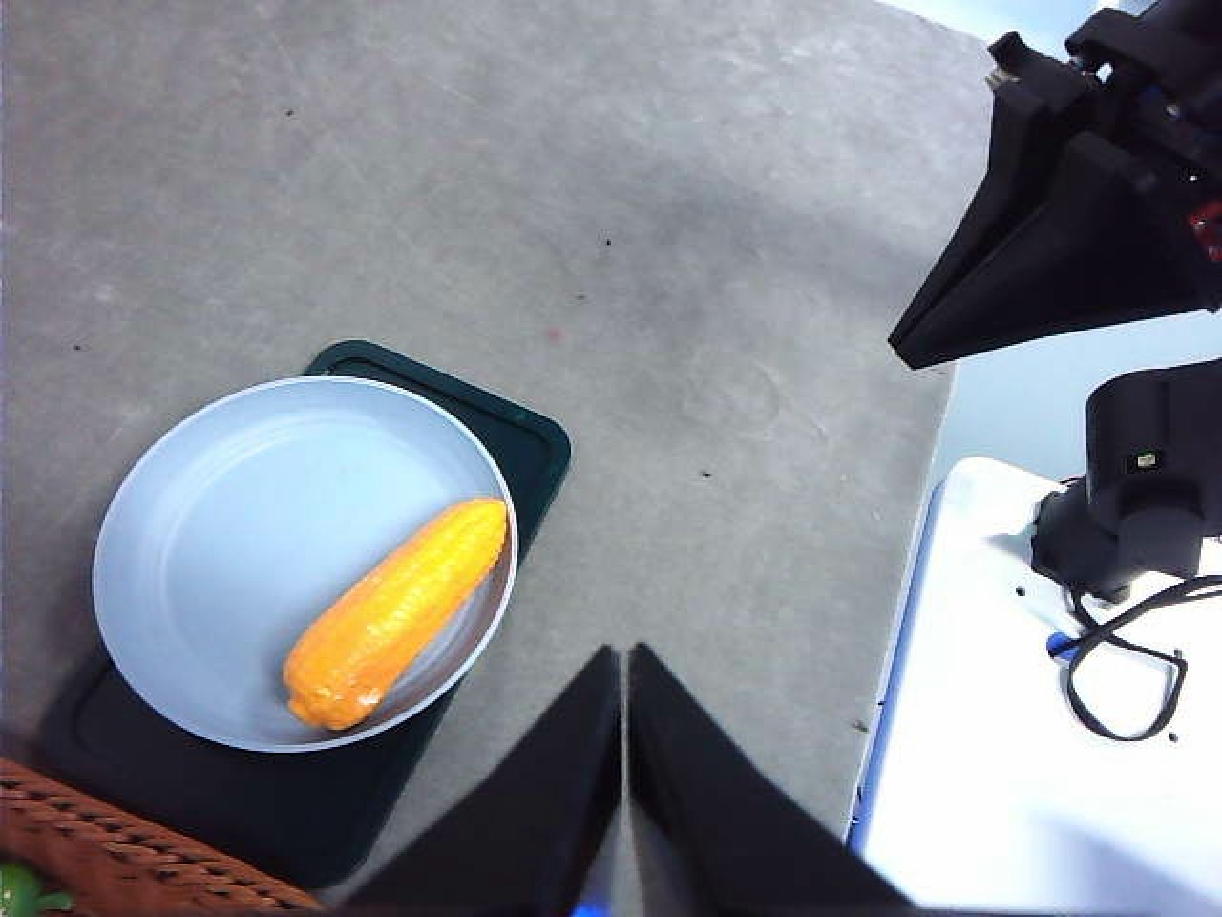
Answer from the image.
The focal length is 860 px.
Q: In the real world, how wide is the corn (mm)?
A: 44
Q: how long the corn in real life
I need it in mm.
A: 136
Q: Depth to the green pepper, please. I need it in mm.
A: 341
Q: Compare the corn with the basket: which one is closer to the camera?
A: basket
